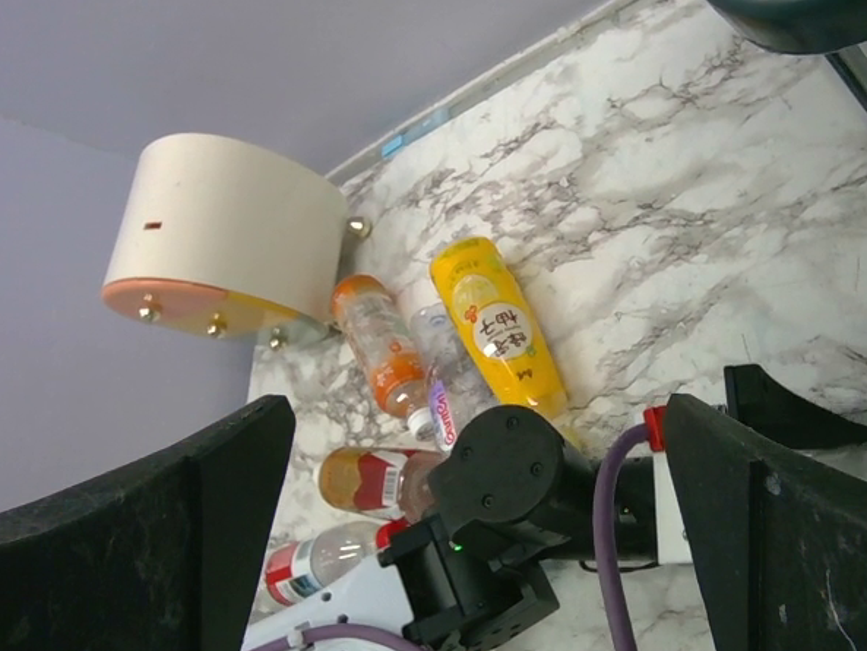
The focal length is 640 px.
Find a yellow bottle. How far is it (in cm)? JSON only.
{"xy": [474, 281], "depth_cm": 54.7}
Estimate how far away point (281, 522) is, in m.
0.79
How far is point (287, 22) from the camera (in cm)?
65.6
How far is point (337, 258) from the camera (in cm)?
77.4
